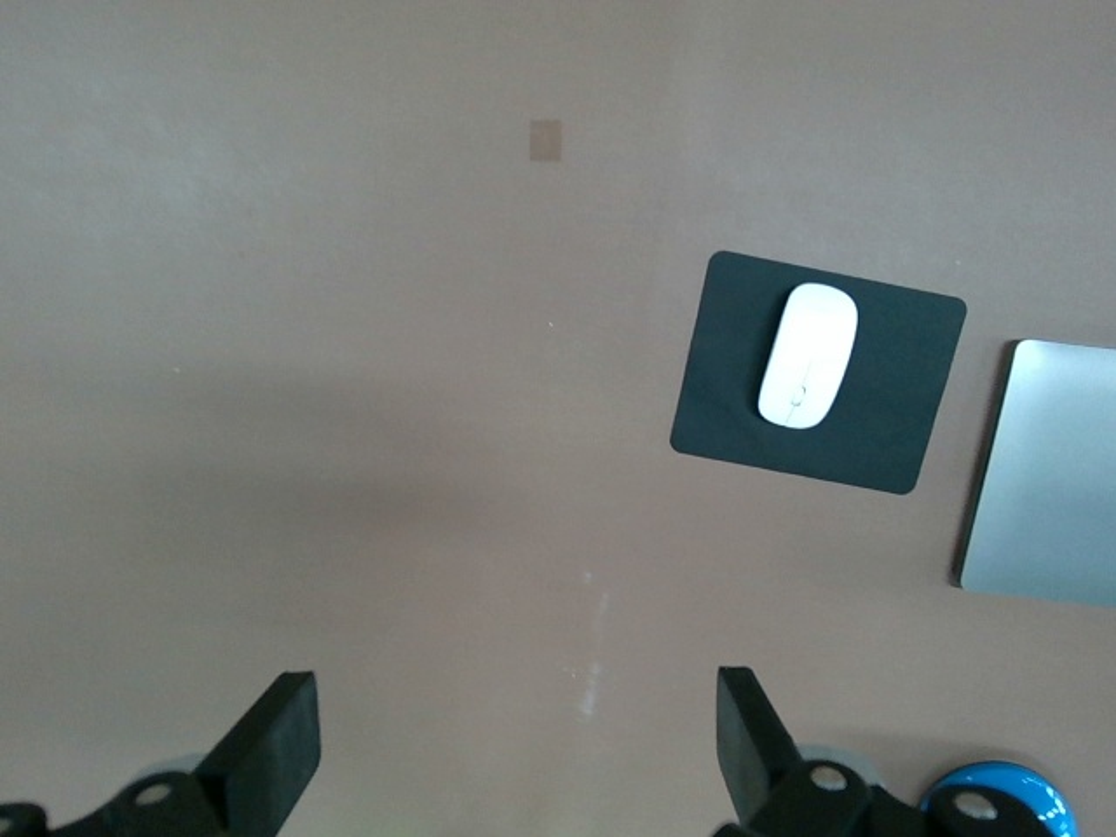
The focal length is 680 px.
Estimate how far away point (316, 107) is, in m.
0.505
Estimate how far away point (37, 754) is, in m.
0.614
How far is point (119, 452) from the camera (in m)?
0.559
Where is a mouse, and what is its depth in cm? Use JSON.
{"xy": [808, 354], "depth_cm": 51.6}
